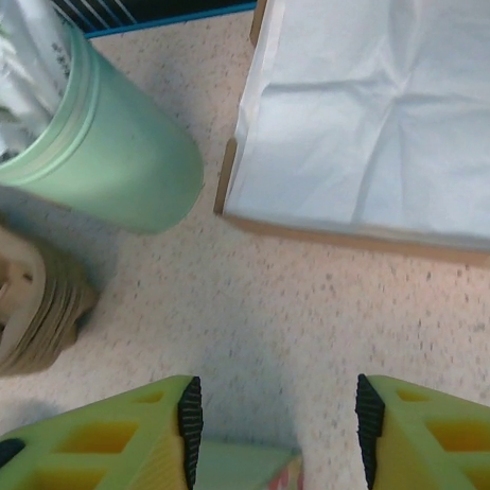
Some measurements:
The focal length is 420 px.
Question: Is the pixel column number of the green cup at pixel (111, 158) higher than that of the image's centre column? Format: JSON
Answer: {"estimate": "no"}

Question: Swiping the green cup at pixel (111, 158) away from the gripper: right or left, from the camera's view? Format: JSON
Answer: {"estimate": "left"}

